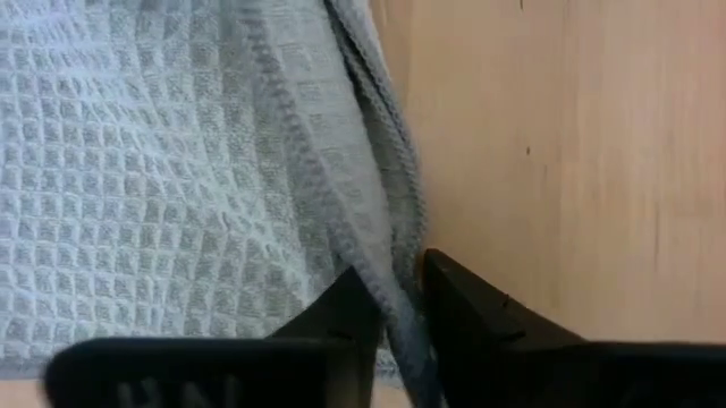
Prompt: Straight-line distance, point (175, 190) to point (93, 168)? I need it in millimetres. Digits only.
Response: 30

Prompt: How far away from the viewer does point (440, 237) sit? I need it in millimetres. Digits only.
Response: 113

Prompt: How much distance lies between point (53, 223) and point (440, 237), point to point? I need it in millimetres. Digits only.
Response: 130

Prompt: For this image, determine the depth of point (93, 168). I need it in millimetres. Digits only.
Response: 125

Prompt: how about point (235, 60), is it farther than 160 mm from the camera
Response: no

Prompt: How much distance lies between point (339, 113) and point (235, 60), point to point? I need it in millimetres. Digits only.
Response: 39

